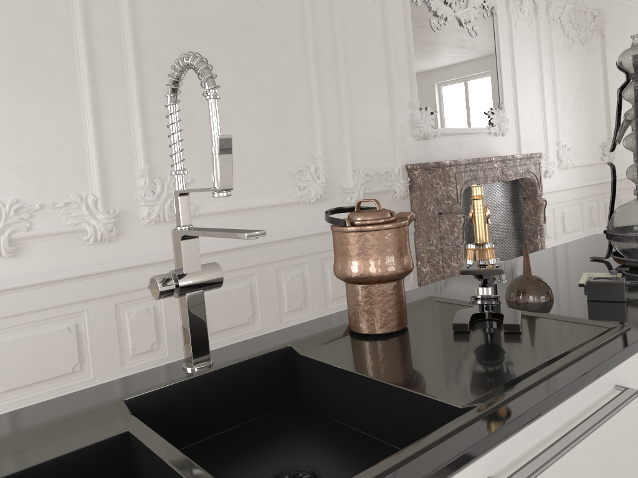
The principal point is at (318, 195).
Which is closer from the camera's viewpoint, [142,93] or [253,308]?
[142,93]

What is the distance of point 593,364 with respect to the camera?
89cm

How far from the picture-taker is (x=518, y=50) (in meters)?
6.17

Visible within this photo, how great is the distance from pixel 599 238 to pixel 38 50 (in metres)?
2.97

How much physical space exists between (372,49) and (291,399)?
3996mm

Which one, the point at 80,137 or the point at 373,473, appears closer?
the point at 373,473

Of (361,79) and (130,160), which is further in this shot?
(361,79)

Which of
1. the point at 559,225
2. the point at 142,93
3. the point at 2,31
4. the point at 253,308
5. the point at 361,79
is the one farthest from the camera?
the point at 559,225

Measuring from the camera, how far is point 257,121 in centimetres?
396

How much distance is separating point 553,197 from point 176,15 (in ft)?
16.0

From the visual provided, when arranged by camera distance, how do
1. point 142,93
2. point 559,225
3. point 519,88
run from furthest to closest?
point 559,225 → point 519,88 → point 142,93

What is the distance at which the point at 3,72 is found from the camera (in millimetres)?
2954

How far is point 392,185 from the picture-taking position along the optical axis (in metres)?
4.79

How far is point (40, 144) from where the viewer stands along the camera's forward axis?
3059 mm

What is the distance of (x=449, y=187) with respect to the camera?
4625mm

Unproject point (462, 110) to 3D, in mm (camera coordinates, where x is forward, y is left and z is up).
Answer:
(5500, -1434, 845)

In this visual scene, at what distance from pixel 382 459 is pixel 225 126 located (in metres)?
3.14

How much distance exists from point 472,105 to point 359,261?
483cm

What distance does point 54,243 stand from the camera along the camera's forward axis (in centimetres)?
309

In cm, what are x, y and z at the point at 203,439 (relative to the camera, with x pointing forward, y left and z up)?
(99, 21, -44)

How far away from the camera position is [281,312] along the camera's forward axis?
4045mm

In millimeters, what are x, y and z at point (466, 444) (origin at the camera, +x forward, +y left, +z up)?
(673, -180, -305)

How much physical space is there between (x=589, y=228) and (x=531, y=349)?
6868mm
